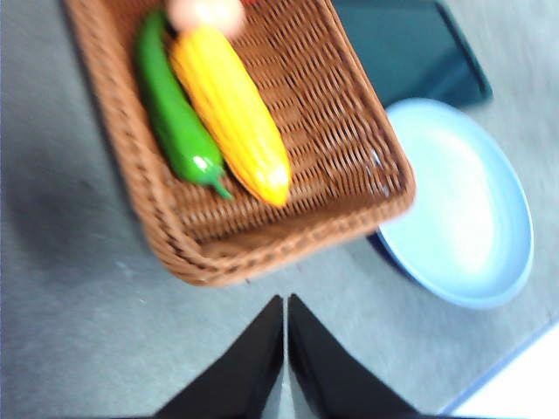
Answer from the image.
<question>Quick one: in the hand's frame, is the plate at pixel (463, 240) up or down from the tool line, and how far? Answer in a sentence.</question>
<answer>The up/down move of the end effector in its own frame that lines it up with the plate at pixel (463, 240) is 3.7in down.</answer>
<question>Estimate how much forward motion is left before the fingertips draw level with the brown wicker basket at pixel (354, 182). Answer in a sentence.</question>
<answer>I'd say 8.2in.</answer>
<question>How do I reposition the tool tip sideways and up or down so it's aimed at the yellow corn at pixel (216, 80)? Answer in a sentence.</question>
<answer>Move 1.9in to the left and 2.3in up to align with the yellow corn.</answer>
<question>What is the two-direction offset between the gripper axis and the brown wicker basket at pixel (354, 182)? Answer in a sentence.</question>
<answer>To center the brown wicker basket at pixel (354, 182) on the tool axis, the gripper moves 2.2in to the right and 0.9in down.</answer>
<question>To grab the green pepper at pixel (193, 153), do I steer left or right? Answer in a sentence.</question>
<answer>For the green pepper, it's left.</answer>
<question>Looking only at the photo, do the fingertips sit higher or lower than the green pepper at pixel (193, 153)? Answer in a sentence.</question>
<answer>The fingertips are lower in the photo.</answer>
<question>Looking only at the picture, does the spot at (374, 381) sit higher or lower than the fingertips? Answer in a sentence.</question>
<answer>In the picture, the spot at (374, 381) appears lower than the fingertips.</answer>
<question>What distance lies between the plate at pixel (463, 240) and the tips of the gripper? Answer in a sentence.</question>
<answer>The gap is 12.6in.</answer>
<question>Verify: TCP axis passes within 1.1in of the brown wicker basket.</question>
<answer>No.</answer>
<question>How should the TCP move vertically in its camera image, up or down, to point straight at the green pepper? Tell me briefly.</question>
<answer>Looks like up.</answer>
